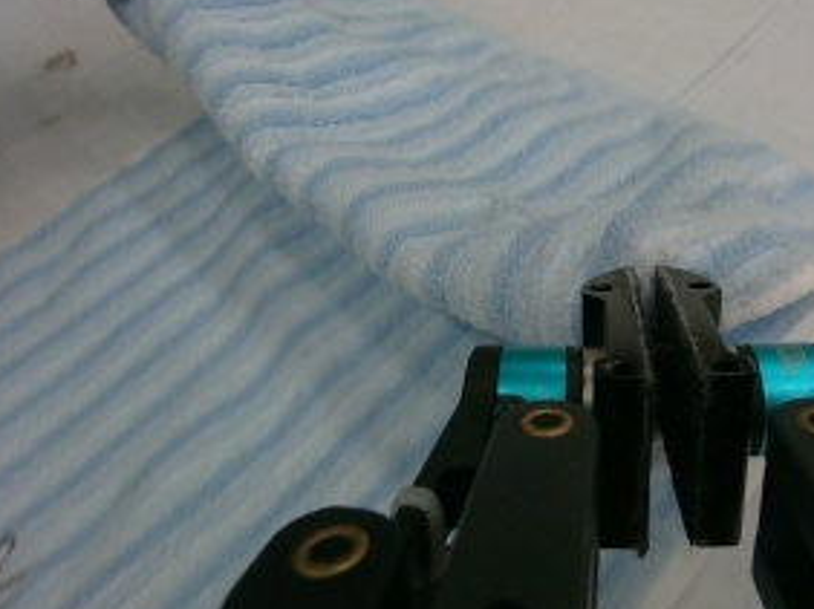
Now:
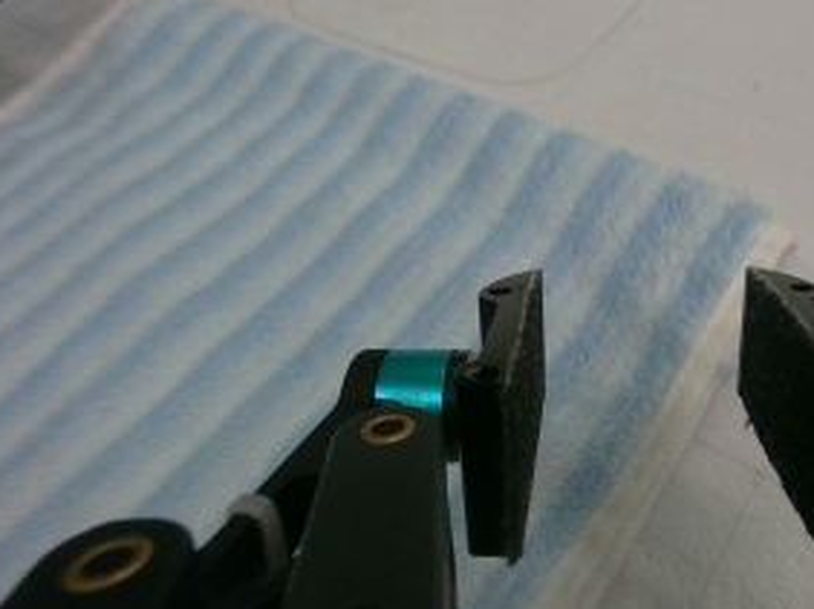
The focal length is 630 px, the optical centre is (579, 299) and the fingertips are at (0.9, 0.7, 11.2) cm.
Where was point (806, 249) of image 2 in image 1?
out of view
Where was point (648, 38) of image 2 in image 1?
[751, 76]
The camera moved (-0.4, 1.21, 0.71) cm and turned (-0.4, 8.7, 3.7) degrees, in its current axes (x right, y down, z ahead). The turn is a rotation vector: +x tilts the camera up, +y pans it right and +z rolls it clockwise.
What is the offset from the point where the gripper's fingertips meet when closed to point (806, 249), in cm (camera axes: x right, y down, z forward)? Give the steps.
In image 1: out of view, so can't triangulate
Depth: about 16.7 cm
Right of the camera = (x - centre x) * depth / focal length = (806 - 579) * 16.7 / 630 = 6.0 cm
Down from the camera = (y - centre y) * depth / focal length = (249 - 299) * 16.7 / 630 = -1.3 cm
Offset = (right, down, depth) - fingertips = (6.0, -1.3, 16.7) - (0.9, 0.7, 11.2) = (5.1, -2.0, 5.5) cm
If I closed now, would that point be between the fingertips? no
